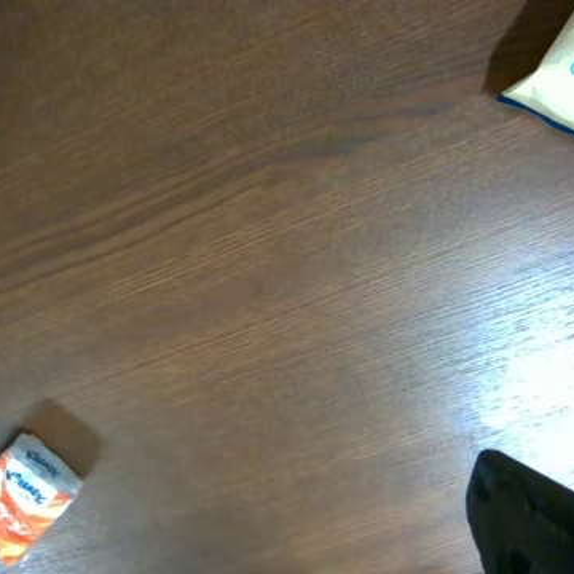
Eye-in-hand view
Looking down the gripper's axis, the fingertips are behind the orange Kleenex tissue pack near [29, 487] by 0.177 m.
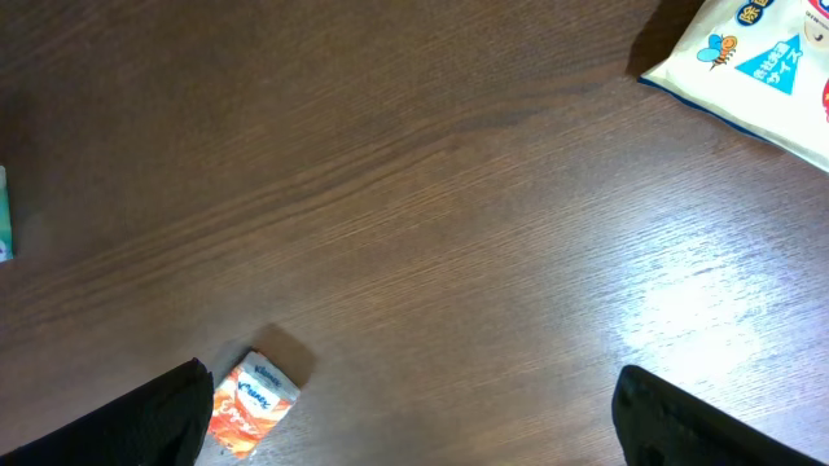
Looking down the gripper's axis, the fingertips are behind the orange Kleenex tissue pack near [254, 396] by 0.177 m.
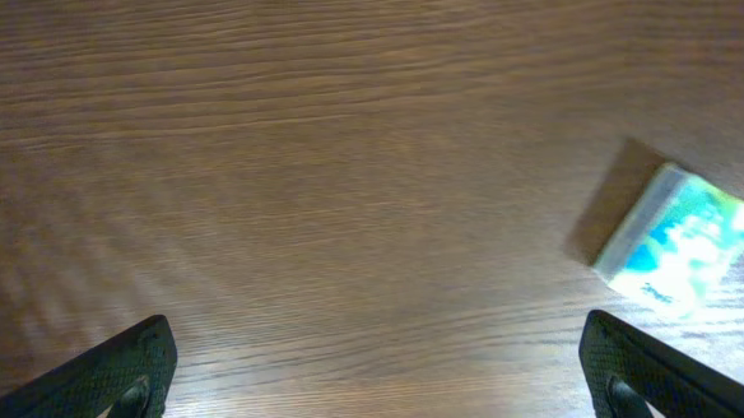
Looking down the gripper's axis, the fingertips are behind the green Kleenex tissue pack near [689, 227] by 0.115 m.
